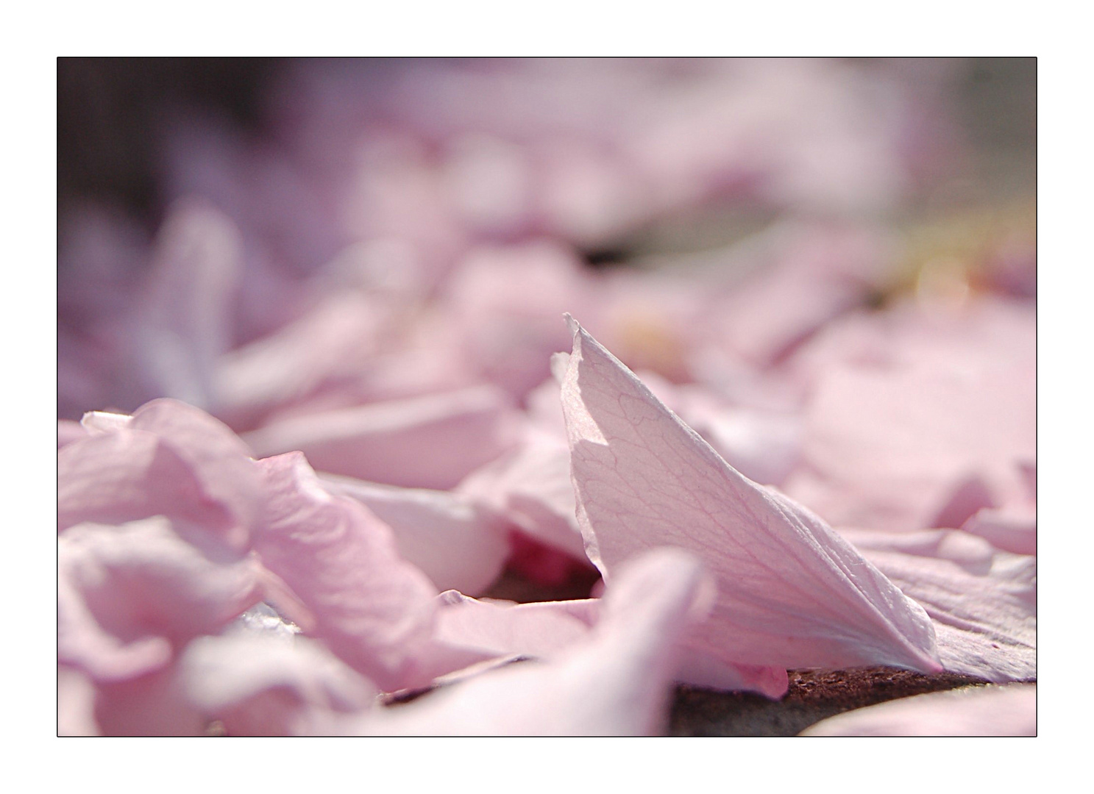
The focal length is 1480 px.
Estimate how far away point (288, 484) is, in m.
0.060
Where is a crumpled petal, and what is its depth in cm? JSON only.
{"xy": [730, 534], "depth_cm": 6.1}
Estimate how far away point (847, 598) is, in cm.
6.1
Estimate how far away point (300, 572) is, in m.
0.059
